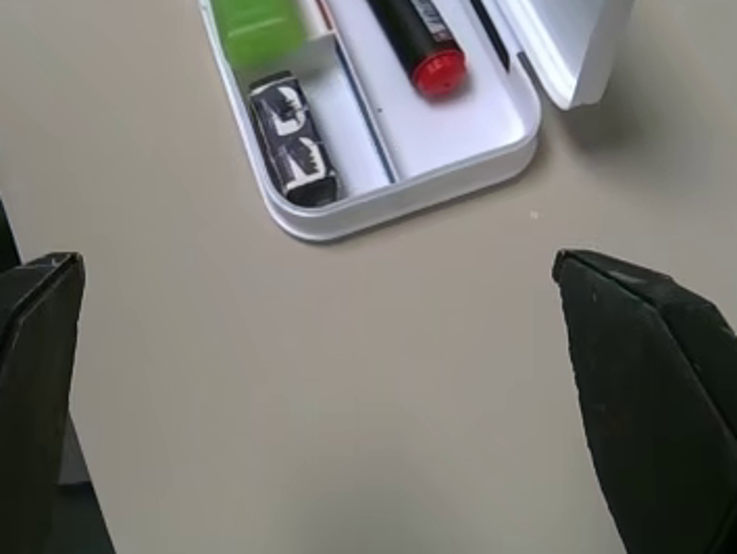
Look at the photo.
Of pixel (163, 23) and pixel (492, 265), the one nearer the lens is pixel (492, 265).
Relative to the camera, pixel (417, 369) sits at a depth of 236 millimetres.
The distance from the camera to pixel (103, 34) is 284 millimetres.
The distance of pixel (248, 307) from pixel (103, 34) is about 121 millimetres.
